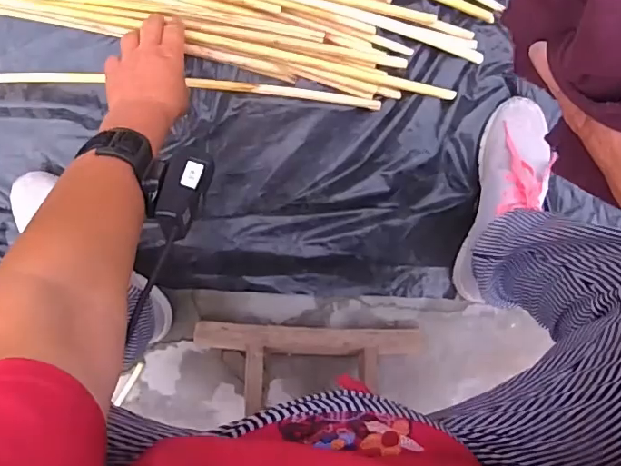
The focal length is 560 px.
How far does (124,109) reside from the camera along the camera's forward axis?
0.448m

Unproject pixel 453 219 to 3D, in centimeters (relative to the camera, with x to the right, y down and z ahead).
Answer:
(17.8, -1.4, 68.4)

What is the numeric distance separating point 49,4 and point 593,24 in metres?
0.587

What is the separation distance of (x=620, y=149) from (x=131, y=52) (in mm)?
456

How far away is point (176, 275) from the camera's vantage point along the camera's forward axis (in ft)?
2.177

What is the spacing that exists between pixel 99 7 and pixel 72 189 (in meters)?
0.326

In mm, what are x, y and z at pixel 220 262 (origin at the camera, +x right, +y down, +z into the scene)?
(-107, 36, 665)

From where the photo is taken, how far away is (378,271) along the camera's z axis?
69.5 cm

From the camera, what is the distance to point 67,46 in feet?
1.890

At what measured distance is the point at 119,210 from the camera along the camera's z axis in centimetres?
34.9

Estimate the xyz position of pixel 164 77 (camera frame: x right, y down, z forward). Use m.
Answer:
(-0.128, -0.137, 0.470)

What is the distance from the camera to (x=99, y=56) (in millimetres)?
585

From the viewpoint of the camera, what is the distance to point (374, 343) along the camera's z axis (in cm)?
71.9

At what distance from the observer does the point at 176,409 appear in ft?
2.371

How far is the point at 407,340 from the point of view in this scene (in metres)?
0.730
